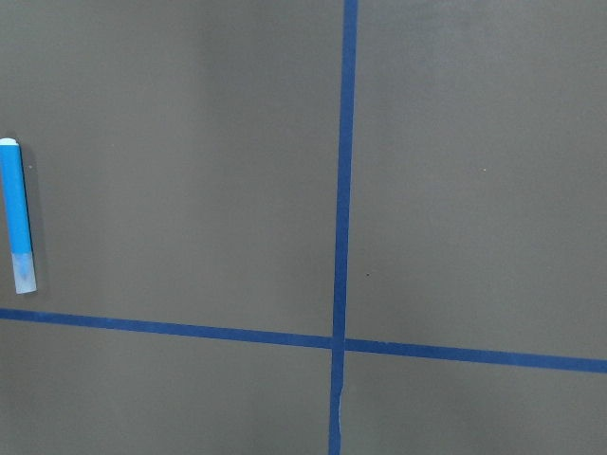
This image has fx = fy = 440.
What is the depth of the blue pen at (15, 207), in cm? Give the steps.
Real span ≈ 13.4 cm
Endpoints: (8, 139), (25, 292)
Apparent span = √((25 - 8)² + (292 - 139)²) = 154 px
Depth = focal length · real span / apparent span = 440 · 13.4 / 154 = 38.3 cm
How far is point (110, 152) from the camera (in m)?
0.365
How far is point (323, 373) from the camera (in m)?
0.355
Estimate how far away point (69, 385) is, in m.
0.399
